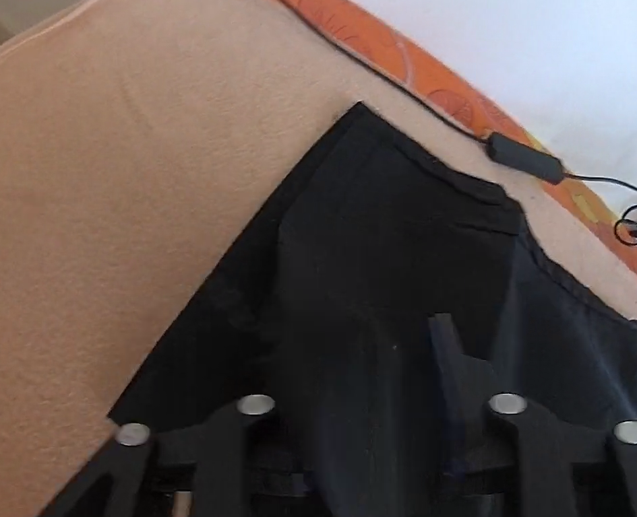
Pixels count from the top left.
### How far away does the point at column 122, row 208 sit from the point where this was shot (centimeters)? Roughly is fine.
14cm from the camera.

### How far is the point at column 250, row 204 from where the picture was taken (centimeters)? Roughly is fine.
Depth: 16cm.

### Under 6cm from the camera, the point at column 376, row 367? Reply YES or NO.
NO

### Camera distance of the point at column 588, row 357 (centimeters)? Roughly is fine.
19cm, roughly.

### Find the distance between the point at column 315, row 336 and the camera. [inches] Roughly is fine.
Close to 6in.

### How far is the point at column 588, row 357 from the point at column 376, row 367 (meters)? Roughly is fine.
They're about 0.14m apart.

